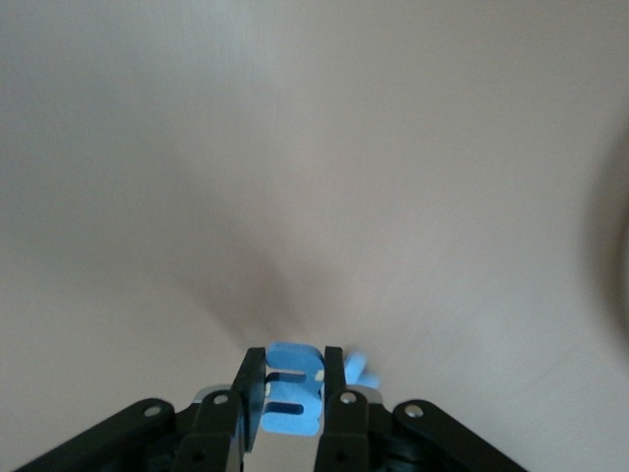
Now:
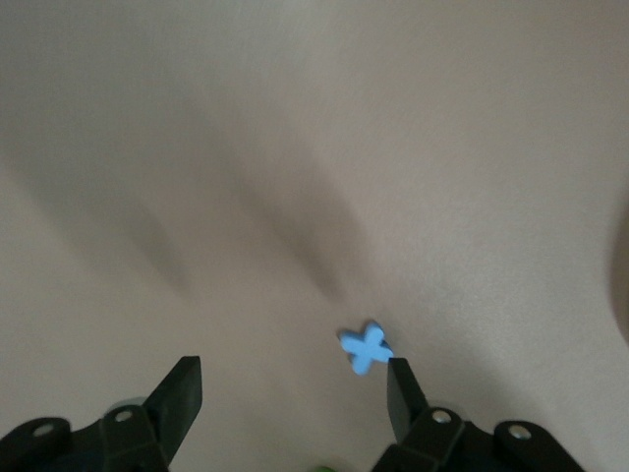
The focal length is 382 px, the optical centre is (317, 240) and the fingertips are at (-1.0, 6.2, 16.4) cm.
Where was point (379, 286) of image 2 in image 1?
[357, 316]
